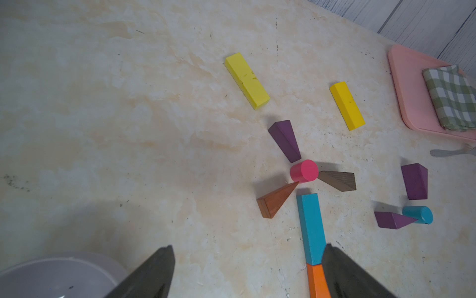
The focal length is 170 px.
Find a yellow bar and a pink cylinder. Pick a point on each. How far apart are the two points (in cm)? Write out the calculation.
Yellow bar: pixel (253, 90), depth ≈ 26.4 cm
Pink cylinder: pixel (305, 171), depth ≈ 23.9 cm
Difference in the image plane ≈ 13.8 cm
Depth difference = 26.4 - 23.9 = 2.5 cm
Total distance = √(difference in the image plane² + depth difference²) = √(13.8² + 2.5²) = 14.0 cm
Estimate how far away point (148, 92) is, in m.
0.230
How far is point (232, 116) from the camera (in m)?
0.259
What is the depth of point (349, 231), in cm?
27.2
